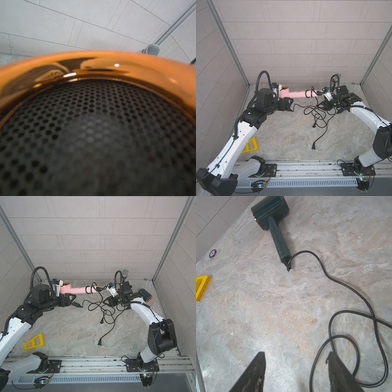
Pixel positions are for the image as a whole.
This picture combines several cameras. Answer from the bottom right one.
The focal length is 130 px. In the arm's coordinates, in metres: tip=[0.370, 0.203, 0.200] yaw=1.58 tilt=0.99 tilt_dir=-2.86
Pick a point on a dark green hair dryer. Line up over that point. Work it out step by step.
Dark green hair dryer: at (271, 209)
Going straight down, the gripper lands at: (331, 356)
Error right in the image ≈ -0.138 m
Error up in the image ≈ 0.391 m
Image right, in the arm's axes = (cos(yaw), sin(yaw)) = (cos(1.58), sin(1.58)) = (-0.009, 1.000)
Image up, in the arm's axes = (-sin(yaw), cos(yaw)) = (-1.000, -0.009)
Move = error right × image right + error up × image up = -0.138 × (-0.009, 1.000) + 0.391 × (-1.000, -0.009) = (-0.390, -0.142) m
New position = tip + move = (0.370, 0.203) + (-0.390, -0.142) = (-0.020, 0.061) m
Distance to move = √((-0.390)² + (-0.142)²) = 0.415 m
Lined up before moving (within 0.02 m)? 0.415 ≥ 0.02, so no
